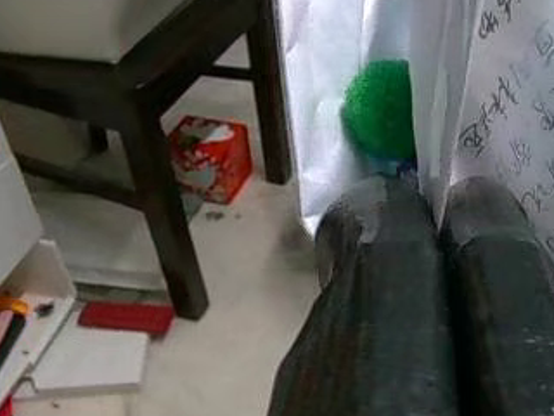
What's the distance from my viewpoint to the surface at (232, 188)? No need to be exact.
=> Approximately 1393 millimetres.
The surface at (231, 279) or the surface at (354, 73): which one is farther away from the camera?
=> The surface at (231, 279) lies farther out.
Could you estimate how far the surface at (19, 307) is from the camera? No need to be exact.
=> 1148 millimetres, roughly.
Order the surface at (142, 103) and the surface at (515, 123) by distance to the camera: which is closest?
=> The surface at (515, 123), it seems.
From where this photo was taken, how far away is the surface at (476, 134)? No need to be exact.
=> 101 millimetres.
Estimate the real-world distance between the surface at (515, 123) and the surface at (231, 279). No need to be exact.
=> I get 1162 millimetres.
